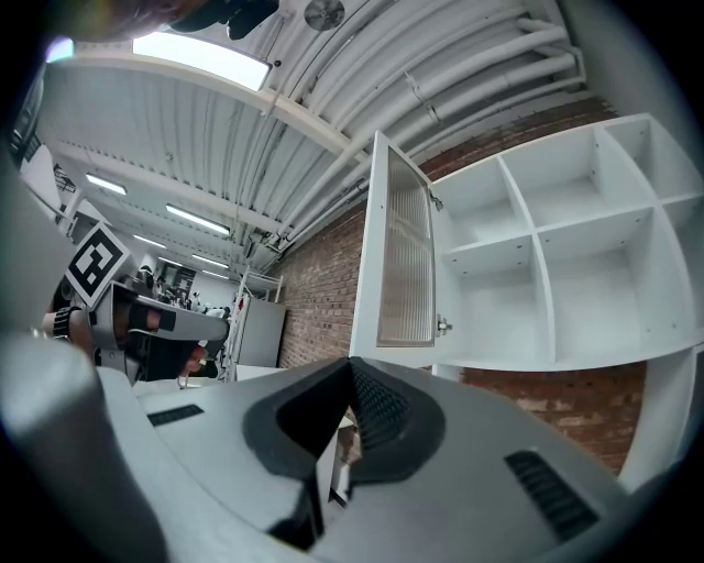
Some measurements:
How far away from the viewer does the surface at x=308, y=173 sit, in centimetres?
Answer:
approximately 170.1 cm
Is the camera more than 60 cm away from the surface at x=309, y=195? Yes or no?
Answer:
yes
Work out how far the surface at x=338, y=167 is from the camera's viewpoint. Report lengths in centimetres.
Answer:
approximately 118.1 cm
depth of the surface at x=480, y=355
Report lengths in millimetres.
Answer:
approximately 465 mm
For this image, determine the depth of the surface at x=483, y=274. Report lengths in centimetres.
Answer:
approximately 52.1 cm
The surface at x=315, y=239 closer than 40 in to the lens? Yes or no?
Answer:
no
